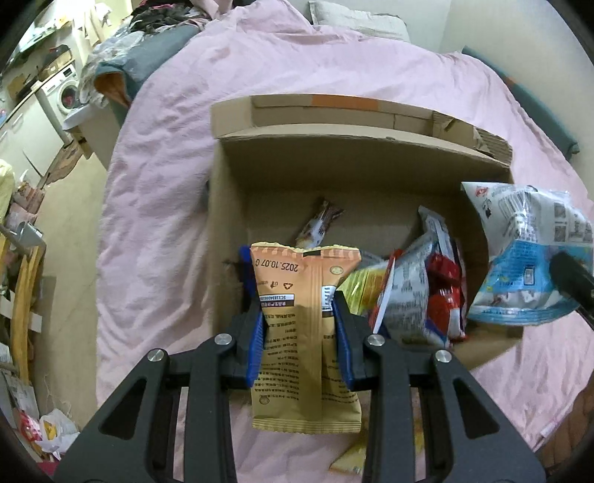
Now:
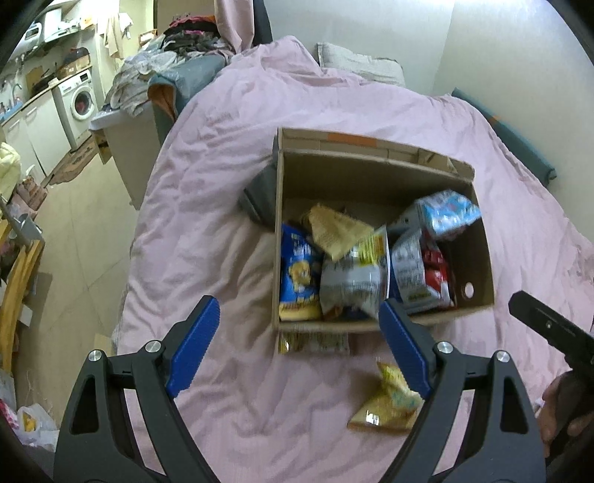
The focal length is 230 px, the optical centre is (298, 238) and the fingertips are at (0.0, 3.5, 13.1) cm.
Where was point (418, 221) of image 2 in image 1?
[429, 232]
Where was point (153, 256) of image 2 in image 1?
[114, 278]
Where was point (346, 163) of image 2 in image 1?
[330, 143]
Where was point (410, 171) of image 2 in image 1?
[423, 150]
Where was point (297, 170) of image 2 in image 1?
[254, 159]
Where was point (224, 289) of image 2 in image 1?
[187, 316]
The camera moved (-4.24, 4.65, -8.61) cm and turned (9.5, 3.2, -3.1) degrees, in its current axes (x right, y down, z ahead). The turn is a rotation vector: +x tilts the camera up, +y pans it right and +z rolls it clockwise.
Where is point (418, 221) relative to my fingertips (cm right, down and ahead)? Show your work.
In image 1: (429, 232)
Lens distortion: large, but it has little effect on this depth
Corrected for the turn = (429, 232) rotated by (-9.5, -3.2, 3.1) degrees = (413, 277)
Shift in y = 277 - 221 = 56 px
Pixels from centre = 277 - 238 = 39 px
Depth = (focal length * move down - pixels from centre * move ahead) / shift = (230 * 4.65 - 39 * (-8.61)) / 56 = (1069.5 - (-335.79)) / 56 = 1405.29 / 56 = 25.1 cm
Right of the camera ≈ 14.7 cm
Down from the camera ≈ -2.0 cm
Offset = (right, down, depth) - fingertips = (14.7, -2.0, 25.1) - (0.0, 3.5, 13.1) = (14.7, -5.5, 12.0) cm
If I closed now, would that point be between the fingertips? no
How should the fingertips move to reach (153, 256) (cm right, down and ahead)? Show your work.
In image 1: (114, 278)
Lens distortion: too large to triangulate
Estimated depth ≈ 28.3 cm
Right of the camera ≈ -20.8 cm
Down from the camera ≈ 2.6 cm
Offset = (right, down, depth) - fingertips = (-20.8, 2.6, 28.3) - (0.0, 3.5, 13.1) = (-20.8, -0.9, 15.2) cm
If I closed now, would that point be between the fingertips? no
